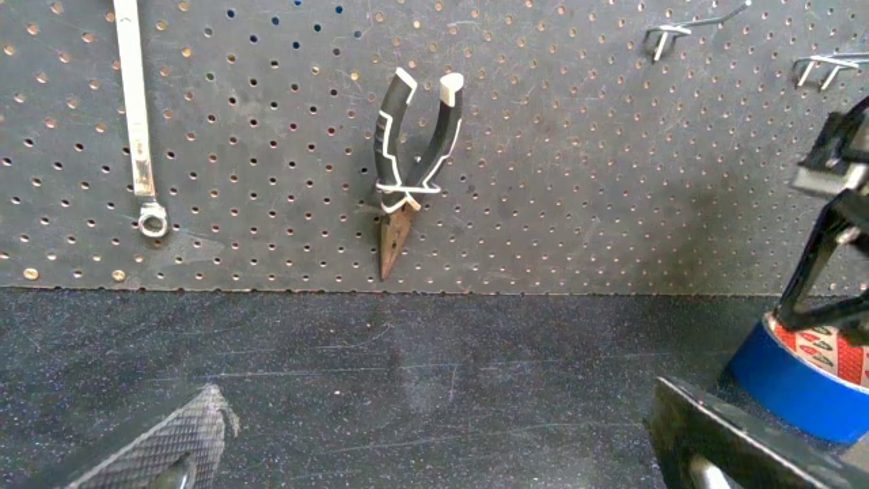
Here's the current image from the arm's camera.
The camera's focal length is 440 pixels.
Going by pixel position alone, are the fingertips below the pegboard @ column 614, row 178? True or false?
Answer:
true
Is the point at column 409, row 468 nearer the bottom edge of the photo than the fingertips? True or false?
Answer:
true
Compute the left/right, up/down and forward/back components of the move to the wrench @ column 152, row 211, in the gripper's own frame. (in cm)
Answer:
left 19.9 centimetres, down 3.8 centimetres, forward 19.5 centimetres
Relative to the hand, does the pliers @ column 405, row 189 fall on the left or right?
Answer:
left
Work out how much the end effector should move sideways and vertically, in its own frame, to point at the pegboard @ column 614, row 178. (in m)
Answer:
right 0.145 metres, down 0.044 metres
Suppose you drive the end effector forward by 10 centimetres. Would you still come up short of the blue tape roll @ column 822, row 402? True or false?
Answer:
true
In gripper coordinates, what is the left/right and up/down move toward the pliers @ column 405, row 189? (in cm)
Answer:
left 2.8 centimetres, down 2.7 centimetres
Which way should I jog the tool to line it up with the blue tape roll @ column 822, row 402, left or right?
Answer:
right
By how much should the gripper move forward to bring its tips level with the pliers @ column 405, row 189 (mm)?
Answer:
approx. 217 millimetres
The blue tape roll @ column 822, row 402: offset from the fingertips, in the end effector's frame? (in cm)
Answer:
right 27.2 centimetres, down 16.5 centimetres, forward 17.6 centimetres
